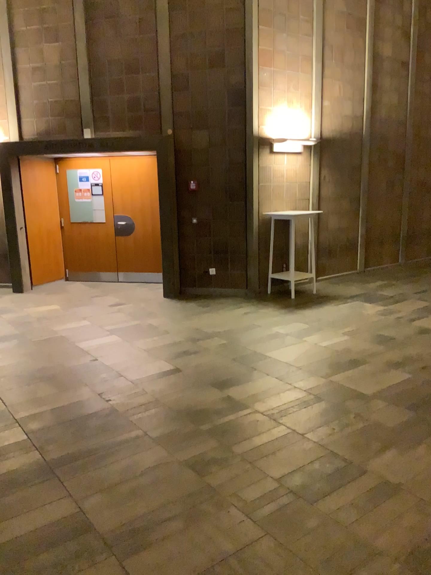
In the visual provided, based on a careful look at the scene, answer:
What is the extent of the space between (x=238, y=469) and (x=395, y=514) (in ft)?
2.68

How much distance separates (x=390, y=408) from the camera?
10.8 feet

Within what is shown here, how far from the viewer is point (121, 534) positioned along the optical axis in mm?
2152

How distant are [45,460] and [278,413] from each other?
1.51 metres

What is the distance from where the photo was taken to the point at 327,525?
7.16ft

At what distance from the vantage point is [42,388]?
3.73m

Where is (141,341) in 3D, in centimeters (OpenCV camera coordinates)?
(-75, 61, 487)

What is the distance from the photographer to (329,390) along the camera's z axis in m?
3.61

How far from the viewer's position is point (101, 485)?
8.22 feet

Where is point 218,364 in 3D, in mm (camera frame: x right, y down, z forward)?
(28, 735, 4246)

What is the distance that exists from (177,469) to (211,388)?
1.13 meters

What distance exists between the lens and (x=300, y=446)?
2836 mm

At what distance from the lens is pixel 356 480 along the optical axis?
2.50 m

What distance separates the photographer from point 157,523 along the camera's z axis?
7.28 ft

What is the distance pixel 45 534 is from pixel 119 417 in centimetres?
112

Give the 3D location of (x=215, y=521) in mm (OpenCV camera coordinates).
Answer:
(4, 1119, 2230)
